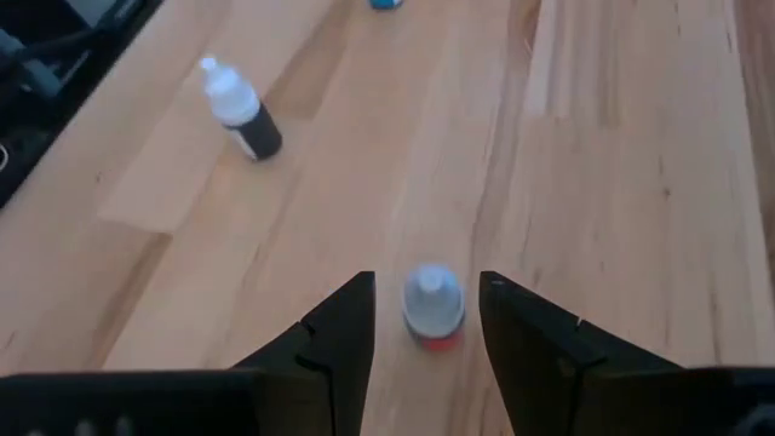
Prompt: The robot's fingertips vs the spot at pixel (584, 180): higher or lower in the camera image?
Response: The robot's fingertips are lower in the camera image.

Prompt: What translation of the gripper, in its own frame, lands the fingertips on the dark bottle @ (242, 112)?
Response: The displacement from the fingertips to the dark bottle @ (242, 112) in the end-effector frame is 0.070 m to the left, 0.041 m up and 0.063 m forward.

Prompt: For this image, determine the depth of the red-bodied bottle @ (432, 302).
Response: Looking through the camera, the red-bodied bottle @ (432, 302) is about 0.107 m away.

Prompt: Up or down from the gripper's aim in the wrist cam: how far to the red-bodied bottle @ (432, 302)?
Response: Viewed through the wrist-mounted camera, the red-bodied bottle @ (432, 302) is displaced vertically from the gripper's boresight by 0.003 m down.

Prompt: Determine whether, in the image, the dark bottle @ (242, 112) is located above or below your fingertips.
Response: In the image, the dark bottle @ (242, 112) is above the fingertips.

